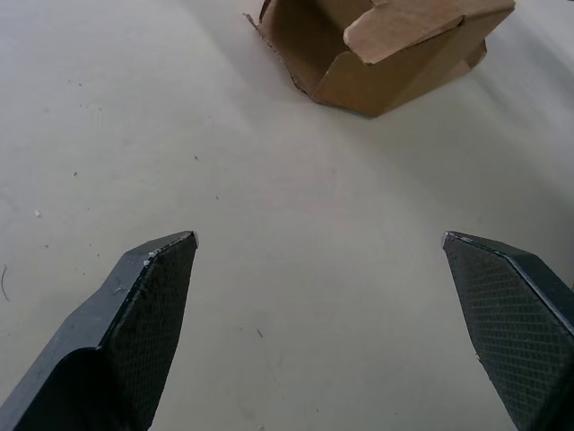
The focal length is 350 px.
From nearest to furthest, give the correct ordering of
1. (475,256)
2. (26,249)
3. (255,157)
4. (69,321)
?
(69,321), (475,256), (26,249), (255,157)

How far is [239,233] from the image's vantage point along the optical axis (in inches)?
5.90

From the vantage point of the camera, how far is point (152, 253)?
73 mm

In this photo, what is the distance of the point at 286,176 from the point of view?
0.173 metres

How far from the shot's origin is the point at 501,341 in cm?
7.4

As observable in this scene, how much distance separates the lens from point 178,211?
144 mm

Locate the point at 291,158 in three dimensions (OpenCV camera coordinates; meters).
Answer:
(0.002, -0.028, 0.180)

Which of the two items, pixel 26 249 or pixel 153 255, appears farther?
pixel 26 249

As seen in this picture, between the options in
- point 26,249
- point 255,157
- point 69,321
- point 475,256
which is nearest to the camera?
point 69,321

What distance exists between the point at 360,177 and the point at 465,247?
4.07 inches

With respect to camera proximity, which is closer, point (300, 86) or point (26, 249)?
point (26, 249)

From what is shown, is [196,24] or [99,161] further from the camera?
[196,24]

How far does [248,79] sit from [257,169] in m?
0.057

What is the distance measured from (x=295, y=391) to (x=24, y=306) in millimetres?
96

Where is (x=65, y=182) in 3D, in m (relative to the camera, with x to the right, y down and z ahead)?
(-0.085, -0.012, 0.134)

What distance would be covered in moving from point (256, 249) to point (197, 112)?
2.87 inches

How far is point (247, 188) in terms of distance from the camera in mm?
162

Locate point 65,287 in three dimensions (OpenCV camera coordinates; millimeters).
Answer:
(-75, 25, 119)

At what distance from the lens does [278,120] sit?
187 millimetres

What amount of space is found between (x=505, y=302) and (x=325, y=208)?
10.6 cm

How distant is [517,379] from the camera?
68 millimetres

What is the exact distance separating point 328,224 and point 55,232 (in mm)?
112

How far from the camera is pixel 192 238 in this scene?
3.79 inches
